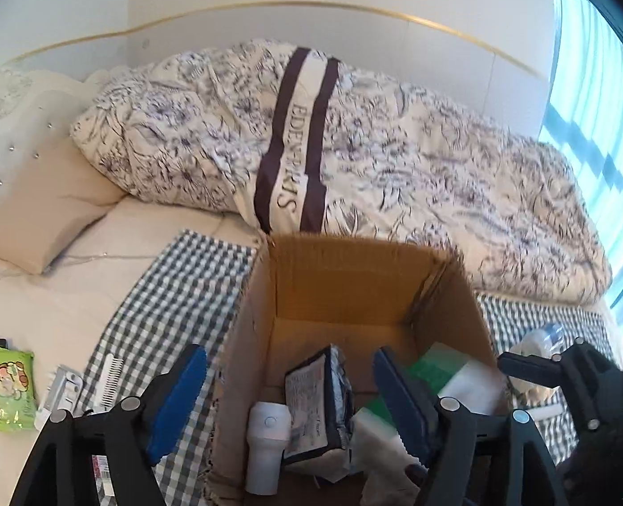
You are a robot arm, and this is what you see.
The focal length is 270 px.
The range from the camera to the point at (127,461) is 4 centimetres.
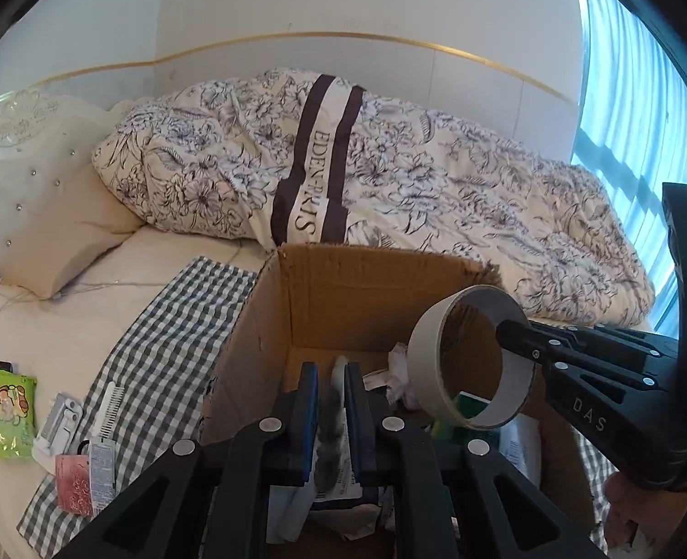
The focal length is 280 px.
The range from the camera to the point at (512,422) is 15 centimetres.
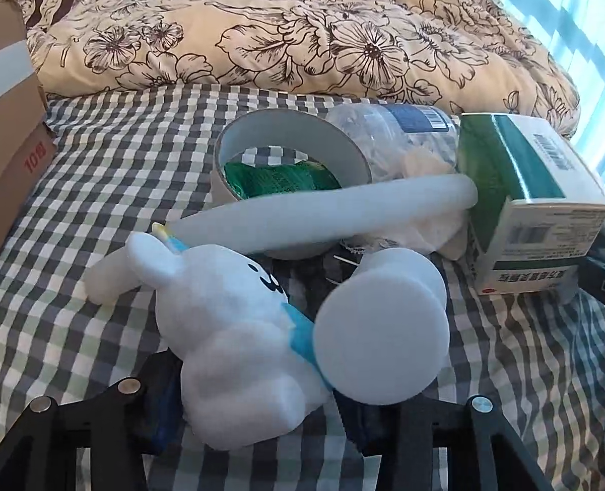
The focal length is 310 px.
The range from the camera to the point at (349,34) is 27 centimetres.
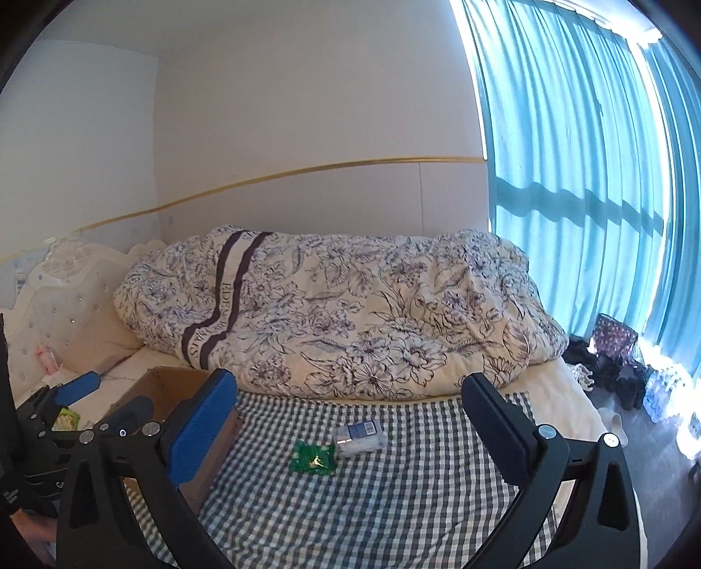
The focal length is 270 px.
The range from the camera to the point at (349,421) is 53 centimetres.
